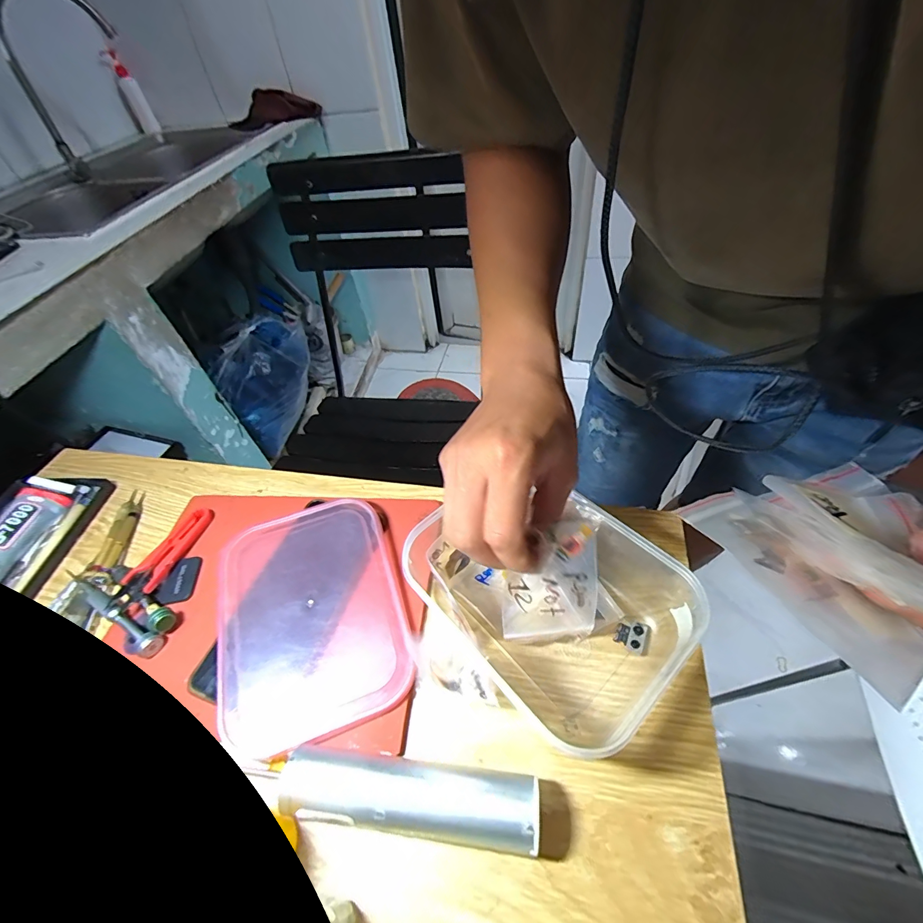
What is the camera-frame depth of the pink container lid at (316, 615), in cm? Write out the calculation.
Edges: (316, 504), (316, 740)
True size across the line of sight ≈ 17.7 cm
Size in the image = 740 − 504 = 236 px
Focal length ≈ 410 px
Distance from the camera = focal length × true size ÷ size in the image = 410 × 17.7 ÷ 236 = 30.8 cm
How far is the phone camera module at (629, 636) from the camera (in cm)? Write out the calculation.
Edges: (613, 636), (650, 636)
True size across the line of sight ≈ 2.6 cm
Size in the image = 650 − 613 = 37 px
Distance from the camera = focal length × true size ÷ size in the image = 410 × 2.6 ÷ 37 = 28.8 cm
